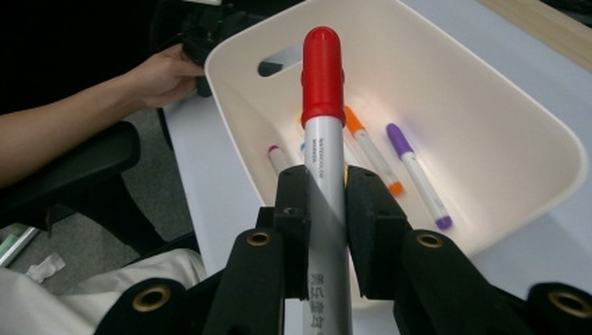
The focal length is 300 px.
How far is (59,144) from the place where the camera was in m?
0.385

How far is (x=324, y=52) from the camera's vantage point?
0.486ft

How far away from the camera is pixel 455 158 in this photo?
292 millimetres

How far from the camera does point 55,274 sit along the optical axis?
1128 mm

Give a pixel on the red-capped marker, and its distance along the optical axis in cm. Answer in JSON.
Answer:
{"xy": [323, 150], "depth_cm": 11.5}

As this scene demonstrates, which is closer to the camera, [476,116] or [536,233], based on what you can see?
[476,116]

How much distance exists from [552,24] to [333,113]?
17.67 inches

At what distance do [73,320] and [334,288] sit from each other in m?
0.370

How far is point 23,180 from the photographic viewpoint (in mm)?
389

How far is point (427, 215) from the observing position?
0.986 ft

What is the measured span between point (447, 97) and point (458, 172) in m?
0.078

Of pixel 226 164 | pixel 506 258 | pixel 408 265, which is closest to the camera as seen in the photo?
pixel 408 265

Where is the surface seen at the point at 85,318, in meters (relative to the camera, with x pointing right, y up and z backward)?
(-0.231, -0.166, -0.331)

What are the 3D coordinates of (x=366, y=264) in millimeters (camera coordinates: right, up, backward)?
(18, -25, -78)

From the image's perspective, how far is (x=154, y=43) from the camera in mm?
389

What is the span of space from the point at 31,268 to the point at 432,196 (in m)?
1.454

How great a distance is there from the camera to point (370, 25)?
1.011ft

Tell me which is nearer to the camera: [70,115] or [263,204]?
[263,204]
